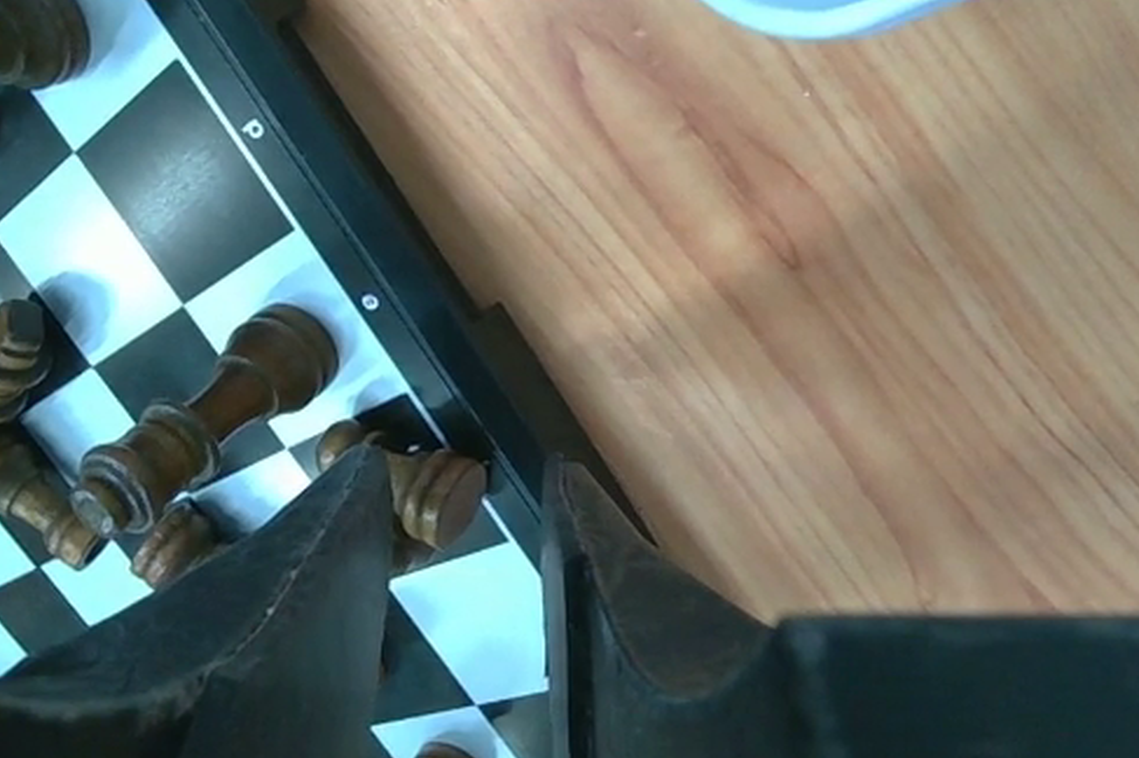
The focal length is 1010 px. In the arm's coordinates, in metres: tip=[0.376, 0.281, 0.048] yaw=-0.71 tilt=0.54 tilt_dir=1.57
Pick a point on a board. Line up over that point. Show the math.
Board: pixel (178, 200)
Where the gripper would land: (501, 422)
Gap right in the picture ≈ -0.057 m
Gap up in the picture ≈ 0.031 m
Picture right, in the arm's axes = (cos(yaw), sin(yaw)) = (cos(-0.71), sin(-0.71)) = (0.758, -0.652)
Picture up, in the arm's axes = (-sin(yaw), cos(yaw)) = (0.652, 0.758)
Move = gap right · picture right + gap up · picture up = -0.057 · (0.758, -0.652) + 0.031 · (0.652, 0.758) = (-0.023, 0.061) m
Goal = tip + move = (0.376, 0.281) + (-0.023, 0.061) = (0.353, 0.342) m
Distance to move = √((-0.023)² + 0.061²) = 0.065 m
Lined up before the move (within 0.02 m)? 0.065 ≥ 0.02, so no
